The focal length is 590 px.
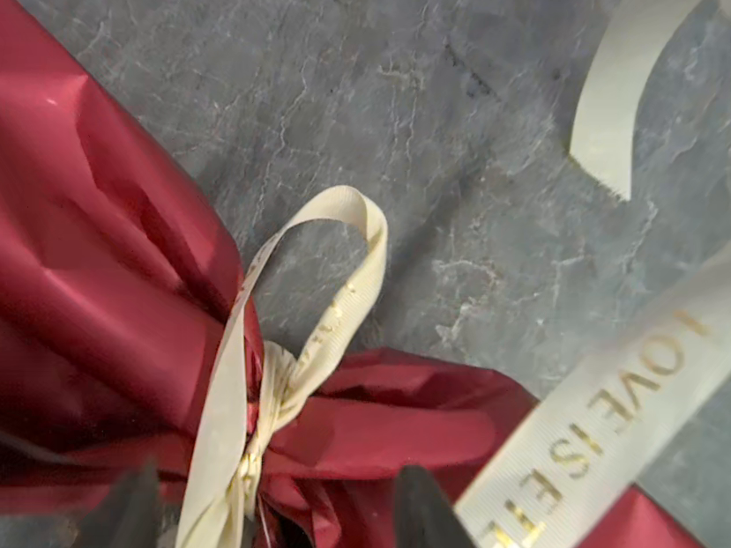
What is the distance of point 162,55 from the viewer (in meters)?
0.25

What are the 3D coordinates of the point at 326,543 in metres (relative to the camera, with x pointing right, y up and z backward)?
(-0.014, -0.077, -0.204)

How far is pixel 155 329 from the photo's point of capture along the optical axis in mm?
174

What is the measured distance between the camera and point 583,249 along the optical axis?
280mm

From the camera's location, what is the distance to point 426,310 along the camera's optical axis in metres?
0.26

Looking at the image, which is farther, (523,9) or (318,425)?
(523,9)

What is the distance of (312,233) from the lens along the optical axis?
0.847 ft

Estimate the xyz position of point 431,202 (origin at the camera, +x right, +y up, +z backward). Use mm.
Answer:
(27, 31, -270)

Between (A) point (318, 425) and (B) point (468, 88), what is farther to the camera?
(B) point (468, 88)

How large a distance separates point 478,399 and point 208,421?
0.277ft

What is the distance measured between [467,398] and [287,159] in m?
0.12

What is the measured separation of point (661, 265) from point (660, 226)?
0.64 inches

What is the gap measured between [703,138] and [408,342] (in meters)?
0.17

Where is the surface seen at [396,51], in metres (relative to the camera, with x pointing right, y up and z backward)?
(0.014, 0.099, -0.277)

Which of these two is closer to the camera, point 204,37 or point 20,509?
point 20,509

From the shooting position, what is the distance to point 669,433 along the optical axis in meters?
0.17

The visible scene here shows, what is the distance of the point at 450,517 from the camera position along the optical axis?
89 mm

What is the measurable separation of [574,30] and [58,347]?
264 mm

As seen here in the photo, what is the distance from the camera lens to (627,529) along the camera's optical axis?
0.20m

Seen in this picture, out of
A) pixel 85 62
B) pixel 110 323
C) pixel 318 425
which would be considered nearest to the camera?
pixel 110 323

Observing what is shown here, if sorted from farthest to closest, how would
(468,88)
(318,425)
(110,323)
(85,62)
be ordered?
(468,88) > (85,62) > (318,425) > (110,323)

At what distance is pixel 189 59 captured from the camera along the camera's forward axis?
25.6cm

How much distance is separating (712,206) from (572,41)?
0.301ft
